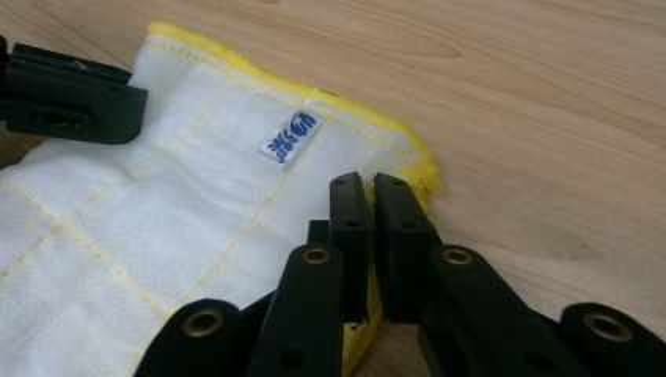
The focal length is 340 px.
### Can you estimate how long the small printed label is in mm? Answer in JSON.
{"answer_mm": 21}

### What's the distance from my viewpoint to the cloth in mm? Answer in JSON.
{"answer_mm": 98}

